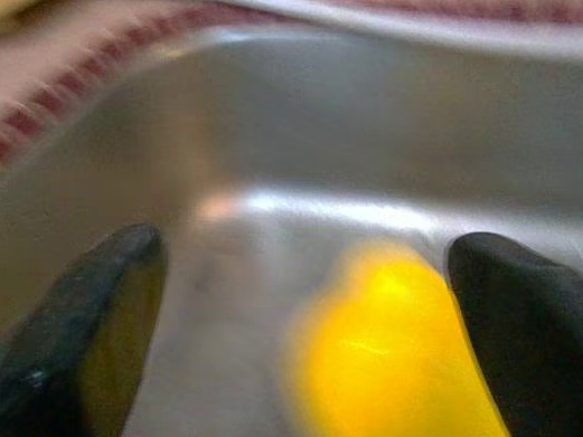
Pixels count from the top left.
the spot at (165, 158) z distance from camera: 291 mm
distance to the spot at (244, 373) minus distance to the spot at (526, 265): 193 mm
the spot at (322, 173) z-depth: 330 mm
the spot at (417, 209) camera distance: 325 mm
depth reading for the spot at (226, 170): 326 mm
